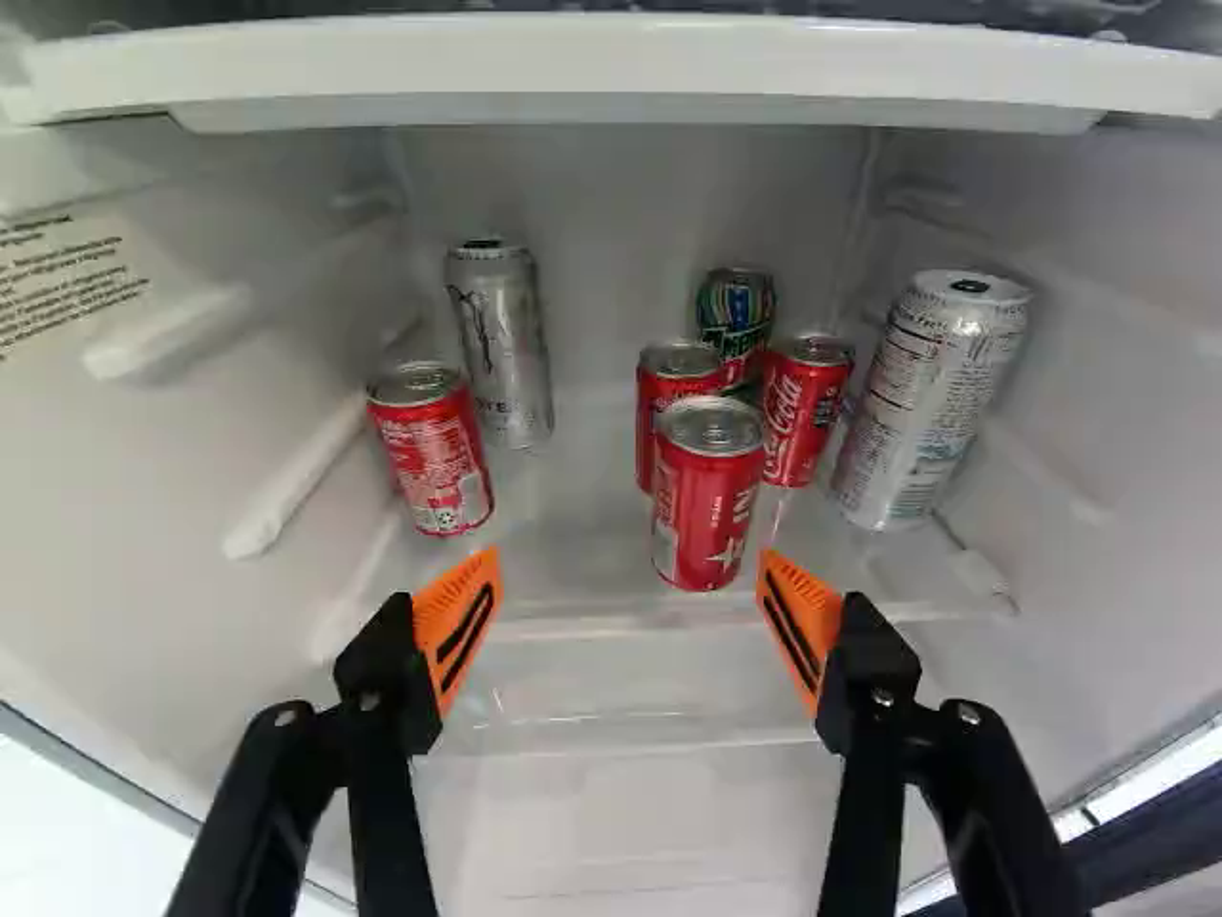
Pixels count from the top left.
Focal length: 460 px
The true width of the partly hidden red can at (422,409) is 0.051m.
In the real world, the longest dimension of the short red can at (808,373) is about 0.107m.
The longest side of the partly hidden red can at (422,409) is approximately 0.109m.
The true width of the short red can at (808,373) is 0.049m.
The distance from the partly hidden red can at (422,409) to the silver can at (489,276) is 0.107m.
